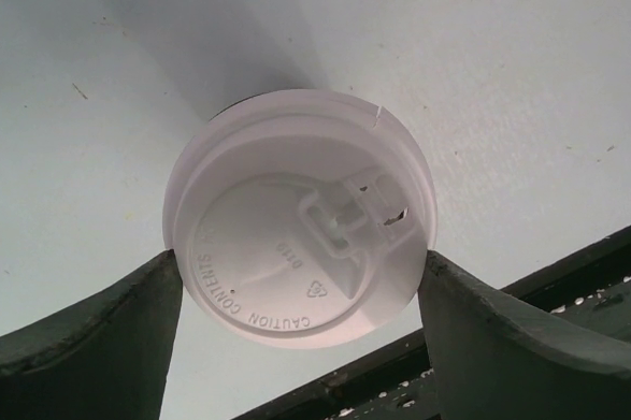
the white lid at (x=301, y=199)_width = 3 in
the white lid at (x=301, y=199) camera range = 5 in
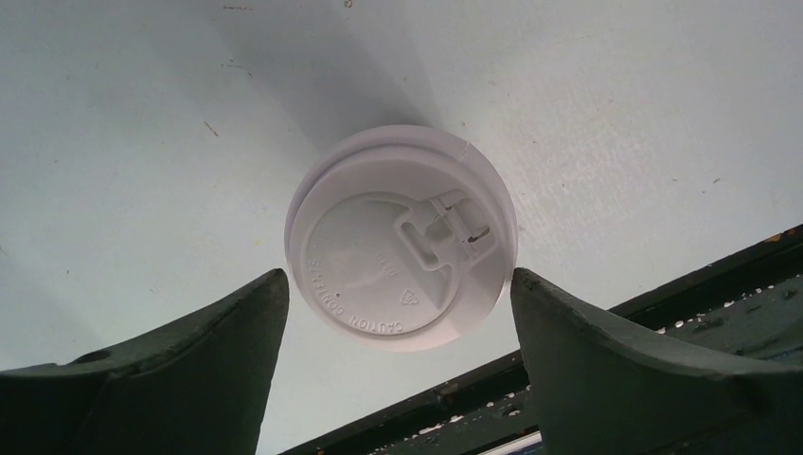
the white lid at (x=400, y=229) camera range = 6 in
